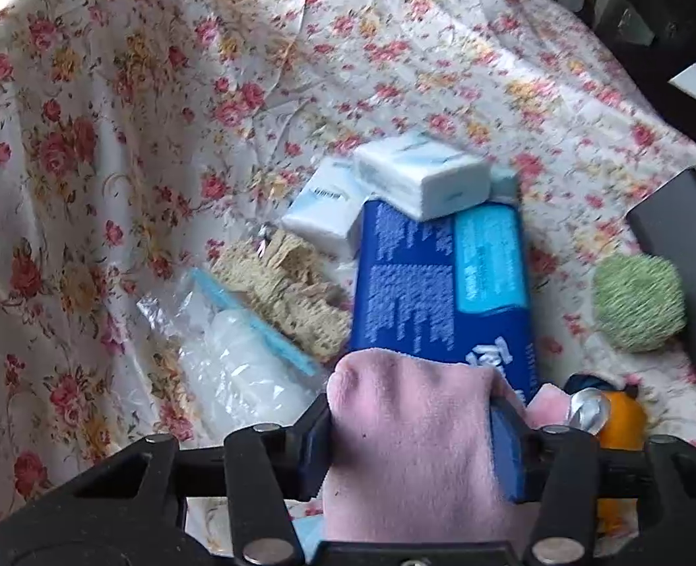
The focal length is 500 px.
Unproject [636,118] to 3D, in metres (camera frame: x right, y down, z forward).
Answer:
(0.288, -0.171, 0.419)

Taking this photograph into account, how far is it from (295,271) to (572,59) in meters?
0.417

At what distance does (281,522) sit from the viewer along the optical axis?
2.62 inches

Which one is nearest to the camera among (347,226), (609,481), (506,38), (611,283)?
(609,481)

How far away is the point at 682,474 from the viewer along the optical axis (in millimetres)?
73

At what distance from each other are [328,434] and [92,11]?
14.00 inches

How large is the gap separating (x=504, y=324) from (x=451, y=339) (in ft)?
0.090

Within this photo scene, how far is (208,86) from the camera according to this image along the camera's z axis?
1.307 feet

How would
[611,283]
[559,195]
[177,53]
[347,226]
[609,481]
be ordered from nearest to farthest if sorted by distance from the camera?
[609,481]
[611,283]
[347,226]
[559,195]
[177,53]

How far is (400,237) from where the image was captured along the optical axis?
0.869 ft

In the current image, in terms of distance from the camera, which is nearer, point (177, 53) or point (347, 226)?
point (347, 226)

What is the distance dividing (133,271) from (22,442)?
128mm

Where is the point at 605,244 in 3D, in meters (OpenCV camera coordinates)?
(0.186, -0.029, 0.322)

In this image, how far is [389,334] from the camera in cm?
23.1

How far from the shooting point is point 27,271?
23.3 cm

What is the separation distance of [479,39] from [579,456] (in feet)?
1.671

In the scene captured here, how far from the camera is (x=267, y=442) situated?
10.1 centimetres

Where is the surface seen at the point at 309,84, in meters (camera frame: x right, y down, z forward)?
(-0.041, -0.191, 0.449)

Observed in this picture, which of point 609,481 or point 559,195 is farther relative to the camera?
point 559,195

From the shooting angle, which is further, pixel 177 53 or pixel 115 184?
pixel 177 53

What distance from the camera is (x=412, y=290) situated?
0.244 metres

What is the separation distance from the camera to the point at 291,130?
407mm

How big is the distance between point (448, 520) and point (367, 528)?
0.79 inches
